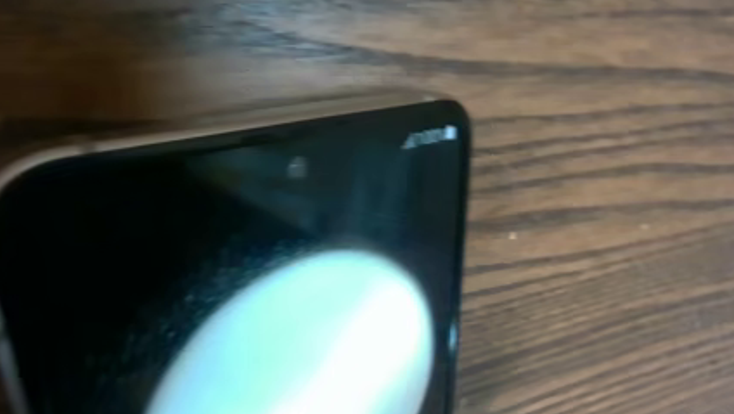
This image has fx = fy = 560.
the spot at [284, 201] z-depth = 88 millimeters
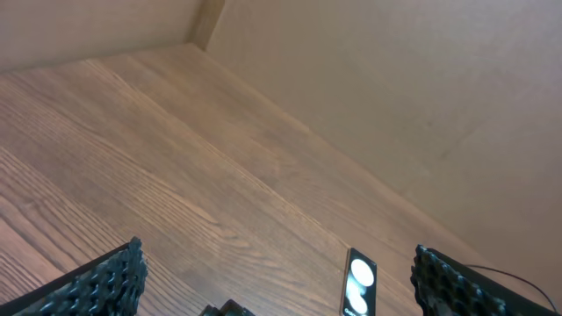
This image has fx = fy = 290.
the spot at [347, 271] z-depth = 572 millimeters
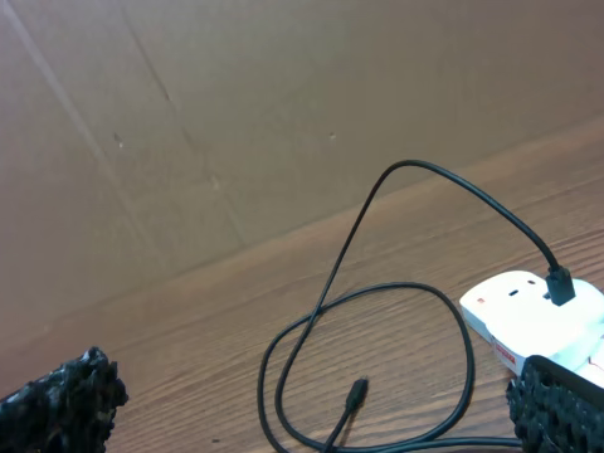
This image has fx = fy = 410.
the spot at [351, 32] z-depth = 530 millimeters
